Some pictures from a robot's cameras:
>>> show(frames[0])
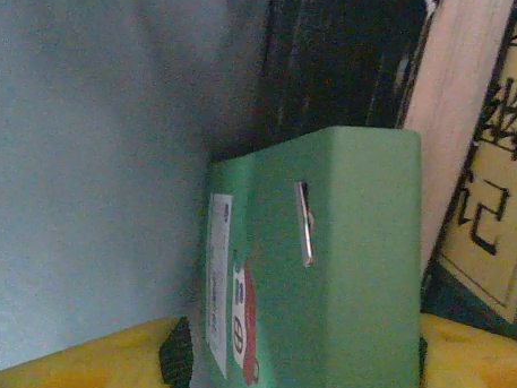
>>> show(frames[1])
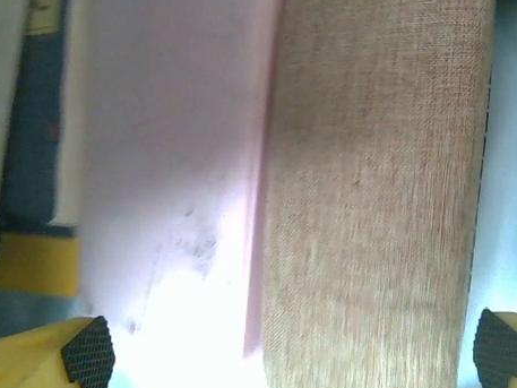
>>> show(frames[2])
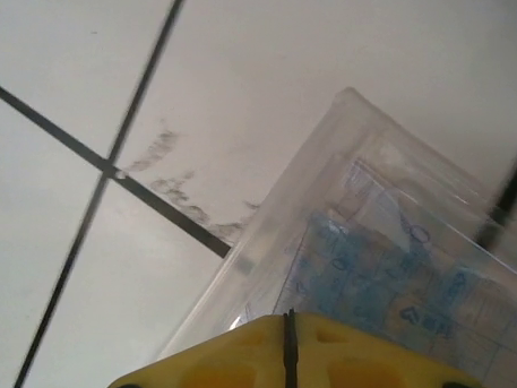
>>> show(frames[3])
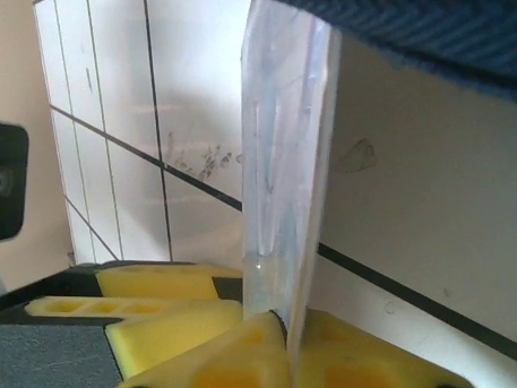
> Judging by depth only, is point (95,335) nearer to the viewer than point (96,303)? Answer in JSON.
{"answer": true}
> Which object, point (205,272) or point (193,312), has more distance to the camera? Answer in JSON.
{"answer": "point (205,272)"}
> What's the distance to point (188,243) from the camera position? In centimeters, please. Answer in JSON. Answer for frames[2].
{"answer_cm": 12.0}
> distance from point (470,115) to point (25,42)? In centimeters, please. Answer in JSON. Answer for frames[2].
{"answer_cm": 14.8}
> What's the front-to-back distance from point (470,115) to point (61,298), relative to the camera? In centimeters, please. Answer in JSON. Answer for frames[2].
{"answer_cm": 5.6}
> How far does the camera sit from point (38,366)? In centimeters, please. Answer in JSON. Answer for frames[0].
{"answer_cm": 7.2}
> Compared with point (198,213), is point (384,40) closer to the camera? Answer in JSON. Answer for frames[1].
{"answer": true}
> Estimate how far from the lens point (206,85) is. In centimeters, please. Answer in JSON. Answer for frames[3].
{"answer_cm": 16.7}
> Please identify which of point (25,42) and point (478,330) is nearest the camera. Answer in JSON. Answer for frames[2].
{"answer": "point (478,330)"}
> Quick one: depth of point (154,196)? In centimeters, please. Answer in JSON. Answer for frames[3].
{"answer_cm": 24.6}
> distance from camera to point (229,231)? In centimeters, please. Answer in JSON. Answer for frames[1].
{"answer_cm": 14.7}
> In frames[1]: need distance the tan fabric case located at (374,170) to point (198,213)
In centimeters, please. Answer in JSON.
{"answer_cm": 6.3}
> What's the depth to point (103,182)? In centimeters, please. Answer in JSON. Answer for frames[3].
{"answer_cm": 34.0}
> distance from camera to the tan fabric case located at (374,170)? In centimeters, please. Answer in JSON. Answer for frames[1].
{"answer_cm": 11.4}
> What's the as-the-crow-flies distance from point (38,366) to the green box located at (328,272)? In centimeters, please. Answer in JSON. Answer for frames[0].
{"answer_cm": 4.8}
